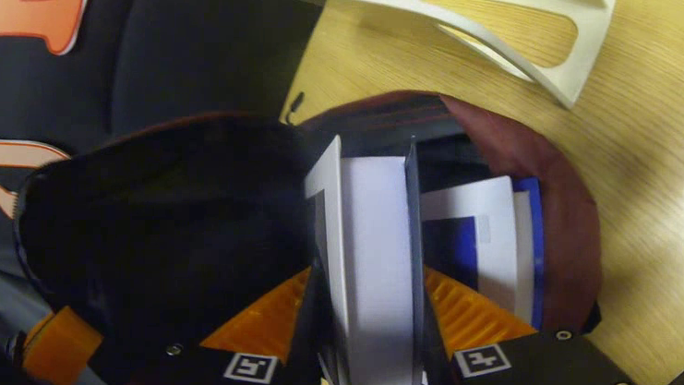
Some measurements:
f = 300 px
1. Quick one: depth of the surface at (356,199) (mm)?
114
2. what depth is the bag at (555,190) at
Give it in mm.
132
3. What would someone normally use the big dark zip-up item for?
It's a bag, normally used for carrying belongings.
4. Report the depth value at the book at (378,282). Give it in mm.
110
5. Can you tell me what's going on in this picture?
A gripper with orange fingers is holding a book over an open dark bag that has more books or booklets inside it.
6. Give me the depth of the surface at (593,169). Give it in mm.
128
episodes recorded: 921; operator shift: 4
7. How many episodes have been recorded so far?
921 episodes
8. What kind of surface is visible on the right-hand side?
It's a light wood-grain surface, like a tabletop.
